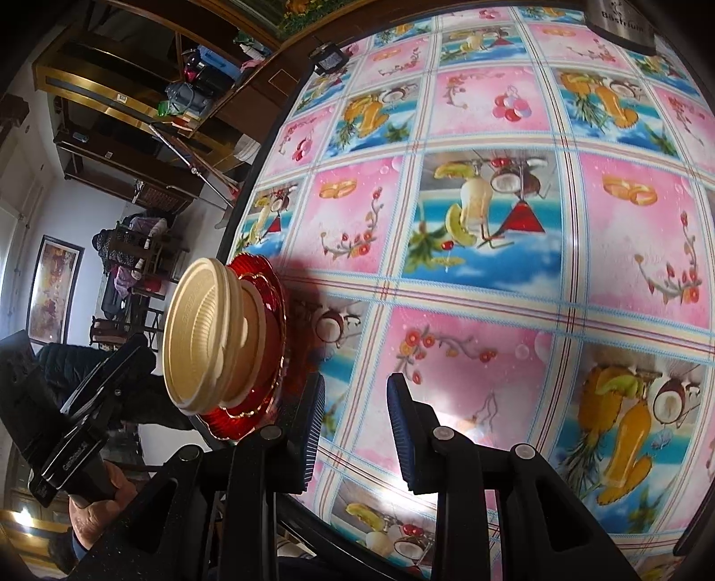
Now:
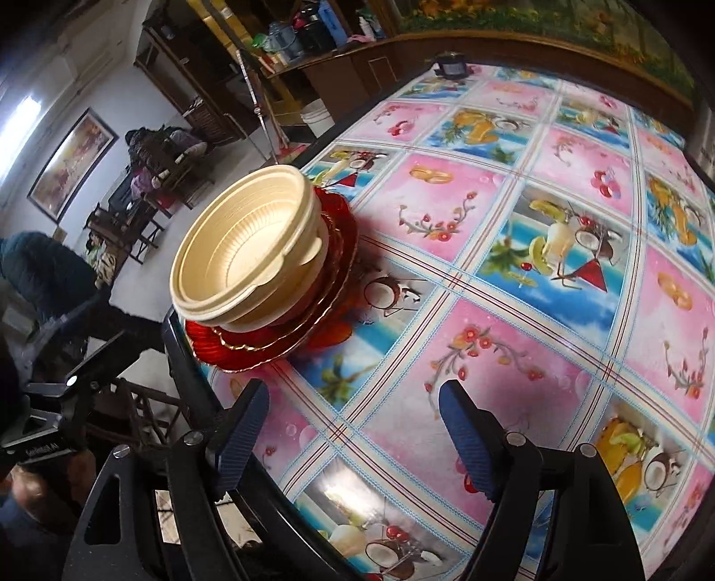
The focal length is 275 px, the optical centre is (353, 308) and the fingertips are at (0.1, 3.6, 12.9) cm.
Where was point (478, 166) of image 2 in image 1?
[376, 158]
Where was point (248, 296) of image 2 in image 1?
[214, 387]
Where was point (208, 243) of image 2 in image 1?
[182, 348]
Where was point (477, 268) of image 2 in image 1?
[400, 269]
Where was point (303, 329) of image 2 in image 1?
[276, 386]
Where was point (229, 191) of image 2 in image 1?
[178, 294]
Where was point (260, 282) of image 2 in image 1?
[216, 374]
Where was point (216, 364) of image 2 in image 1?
[229, 436]
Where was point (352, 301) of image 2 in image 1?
[311, 342]
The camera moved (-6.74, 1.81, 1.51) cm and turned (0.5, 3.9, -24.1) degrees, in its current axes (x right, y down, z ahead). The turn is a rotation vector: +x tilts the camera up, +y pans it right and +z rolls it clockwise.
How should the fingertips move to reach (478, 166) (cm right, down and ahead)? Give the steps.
Same point in image 1: (376, 158)
Lens distortion: too large to triangulate
Depth by eye: about 25.0 cm
Right of the camera: about 13.7 cm
Down from the camera: about -15.6 cm
Offset = (right, down, depth) - fingertips = (13.7, -15.6, 25.0) - (0.1, 3.6, 12.9) = (13.6, -19.2, 12.1) cm
If I closed now, would that point be between the fingertips? no
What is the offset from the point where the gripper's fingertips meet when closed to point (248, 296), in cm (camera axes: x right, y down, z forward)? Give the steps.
Same point in image 1: (214, 387)
Lens distortion: too large to triangulate
Depth by eye: about 15.7 cm
Right of the camera: about -6.3 cm
Down from the camera: about -0.7 cm
Offset = (right, down, depth) - fingertips = (-6.3, -0.7, 15.7) - (0.1, 3.6, 12.9) = (-6.4, -4.3, 2.8) cm
If I closed now, would that point be between the fingertips? no
